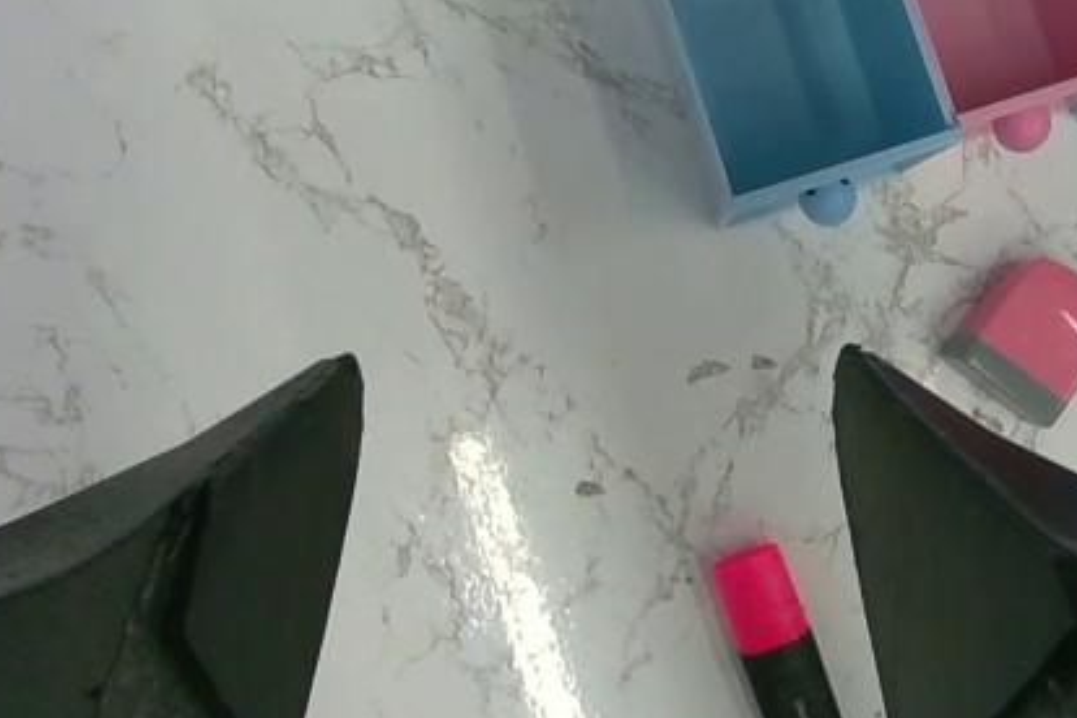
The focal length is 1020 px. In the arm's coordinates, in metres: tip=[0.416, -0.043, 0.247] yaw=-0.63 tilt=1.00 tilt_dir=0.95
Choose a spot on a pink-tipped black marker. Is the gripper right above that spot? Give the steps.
Pink-tipped black marker: at (779, 649)
Spot straight below the gripper: (610, 375)
Error right in the picture ~ 0.059 m
Error up in the picture ~ -0.097 m
Picture right, in the arm's axes = (cos(yaw), sin(yaw)) = (cos(-0.63), sin(-0.63)) = (0.808, -0.589)
Picture up, in the arm's axes = (-sin(yaw), cos(yaw)) = (0.589, 0.808)
Move = error right * picture right + error up * picture up = 0.059 * (0.808, -0.589) + (-0.097) * (0.589, 0.808) = (-0.009, -0.113) m
Target = tip + move = (0.416, -0.043) + (-0.009, -0.113) = (0.407, -0.156) m
Length of the move = sqrt((-0.009)**2 + (-0.113)**2) = 0.113 m
Lined up (within 0.02 m)? 0.113 >= 0.02, so no
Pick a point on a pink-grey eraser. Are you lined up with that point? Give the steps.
Pink-grey eraser: at (1034, 342)
Spot straight below the gripper: (610, 375)
Error right in the picture ~ 0.152 m
Error up in the picture ~ 0.011 m
Picture right, in the arm's axes = (cos(yaw), sin(yaw)) = (cos(-0.63), sin(-0.63)) = (0.808, -0.589)
Picture up, in the arm's axes = (-sin(yaw), cos(yaw)) = (0.589, 0.808)
Move = error right * picture right + error up * picture up = 0.152 * (0.808, -0.589) + 0.011 * (0.589, 0.808) = (0.129, -0.081) m
Target = tip + move = (0.416, -0.043) + (0.129, -0.081) = (0.545, -0.124) m
Length of the move = sqrt(0.129**2 + (-0.081)**2) = 0.152 m
Lined up (within 0.02 m)? 0.152 >= 0.02, so no
